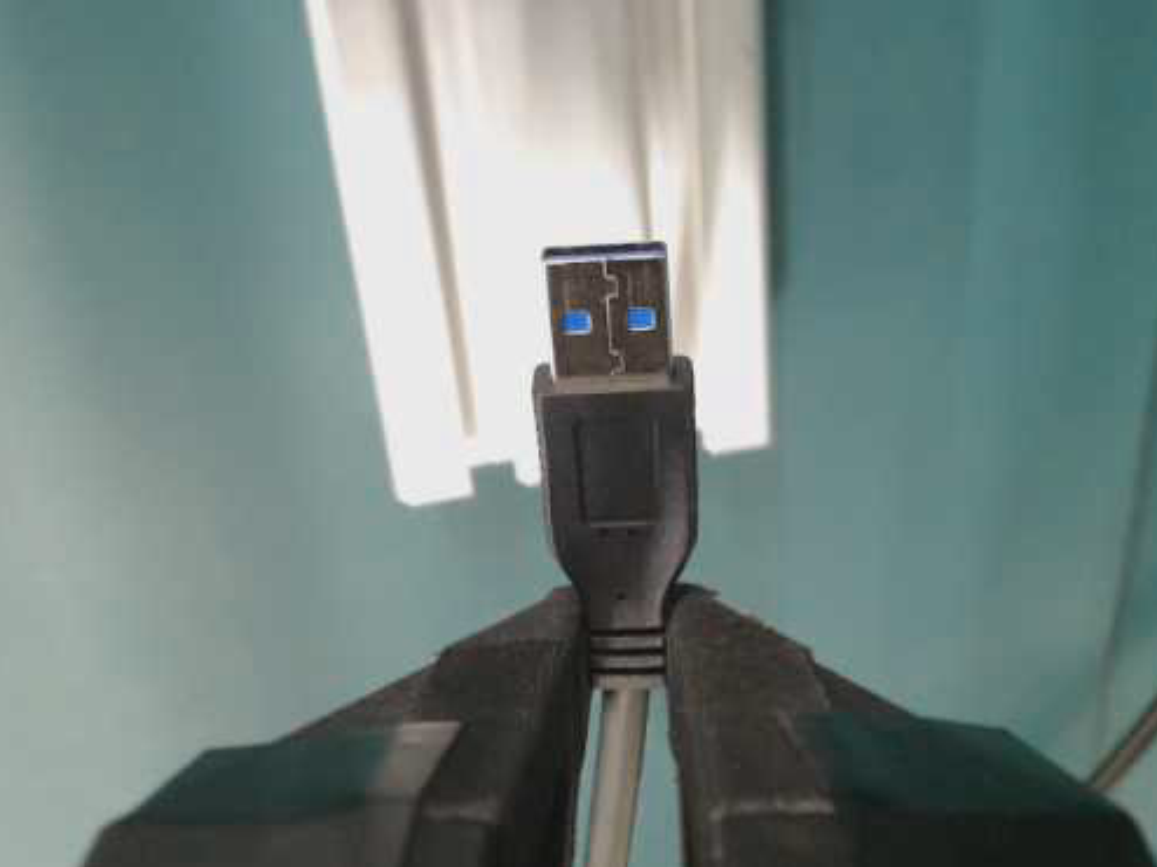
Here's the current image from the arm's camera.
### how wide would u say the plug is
About 16 millimetres.

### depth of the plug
About 152 millimetres.

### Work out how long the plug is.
About 45 millimetres.

